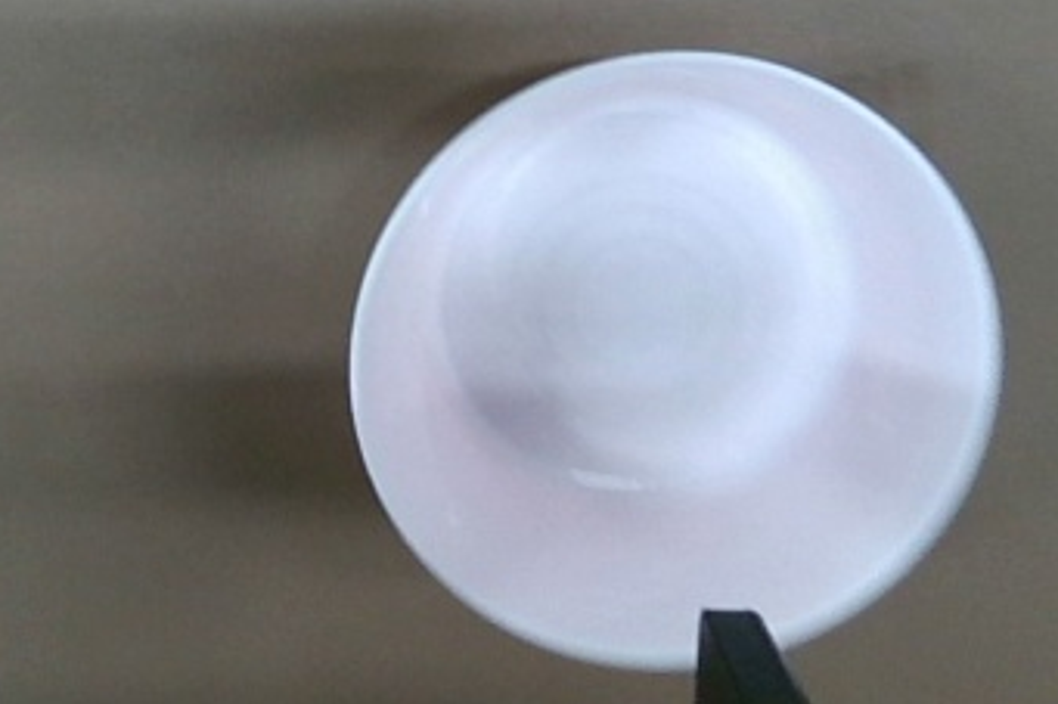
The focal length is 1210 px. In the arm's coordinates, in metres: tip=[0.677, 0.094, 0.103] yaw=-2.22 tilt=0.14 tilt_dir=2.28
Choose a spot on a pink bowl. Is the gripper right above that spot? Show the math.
Pink bowl: at (677, 352)
Where the gripper would land: (392, 333)
Offset right in the image: about 0.066 m
Offset up in the image: about -0.005 m
Image right, in the arm's axes = (cos(yaw), sin(yaw)) = (cos(-2.22), sin(-2.22)) = (-0.605, -0.797)
Image up, in the arm's axes = (-sin(yaw), cos(yaw)) = (0.797, -0.605)
Move = offset right * image right + offset up * image up = 0.066 * (-0.605, -0.797) + (-0.005) * (0.797, -0.605) = (-0.044, -0.050) m
Target = tip + move = (0.677, 0.094) + (-0.044, -0.050) = (0.633, 0.044) m
Distance to move = sqrt((-0.044)^2 + (-0.050)^2) = 0.067 m
Lined up (within 0.02 m)? 0.067 >= 0.02, so no
